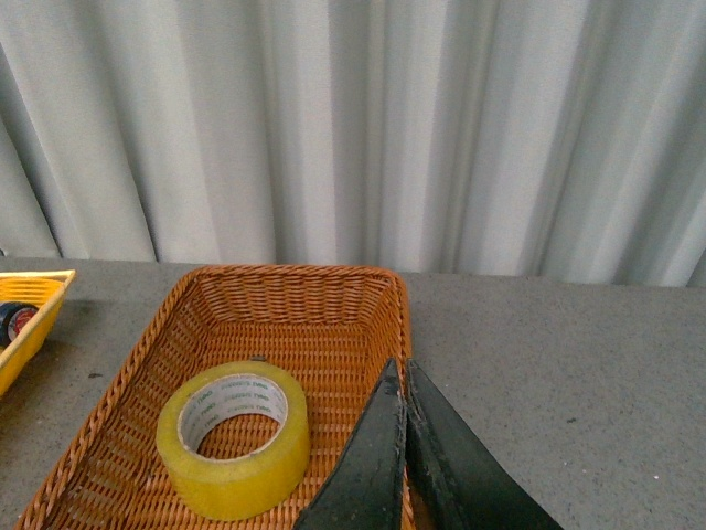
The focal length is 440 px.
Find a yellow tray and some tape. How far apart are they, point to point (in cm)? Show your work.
Yellow tray: at (42, 289), depth ≈ 49.4 cm
Tape: at (236, 488), depth ≈ 29.4 cm
Offset across the image ≈ 30.1 cm
Depth offset = 49.4 - 29.4 = 20.0 cm
Distance = sqrt(offset across the image^2 + depth offset^2) = sqrt(30.1^2 + 20.0^2) = 36.1 cm
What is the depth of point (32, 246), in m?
0.629
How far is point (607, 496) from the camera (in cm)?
34.3
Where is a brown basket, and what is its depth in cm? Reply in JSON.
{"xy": [329, 325], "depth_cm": 49.7}
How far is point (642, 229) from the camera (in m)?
0.580
